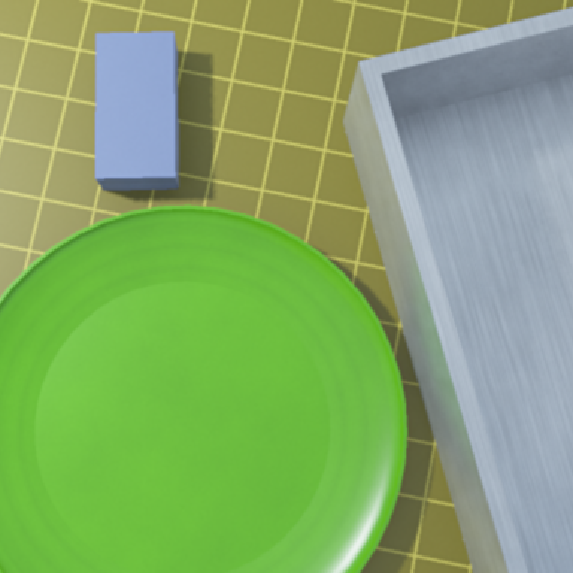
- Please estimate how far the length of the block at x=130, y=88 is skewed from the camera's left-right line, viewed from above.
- Approx. 89°.
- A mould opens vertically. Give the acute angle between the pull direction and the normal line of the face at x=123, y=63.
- Approx. 0°.
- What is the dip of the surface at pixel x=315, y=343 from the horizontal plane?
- Approx. 13°.
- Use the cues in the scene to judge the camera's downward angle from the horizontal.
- Approx. 81°.
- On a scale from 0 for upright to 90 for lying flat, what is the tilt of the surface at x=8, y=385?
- Approx. 74°.
